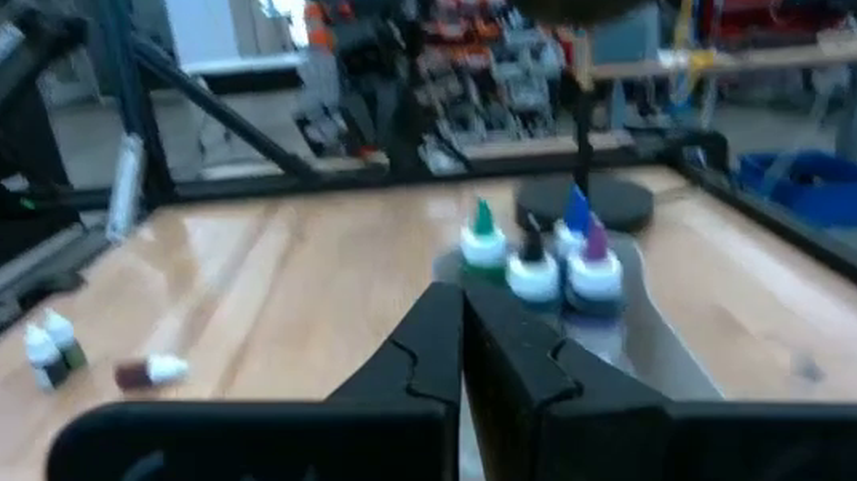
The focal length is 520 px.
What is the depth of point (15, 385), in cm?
38.5
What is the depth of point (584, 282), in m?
0.285
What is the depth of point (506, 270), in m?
0.328
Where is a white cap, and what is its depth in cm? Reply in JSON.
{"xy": [167, 368], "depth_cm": 37.1}
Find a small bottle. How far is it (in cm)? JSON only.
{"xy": [59, 329], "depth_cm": 38.5}
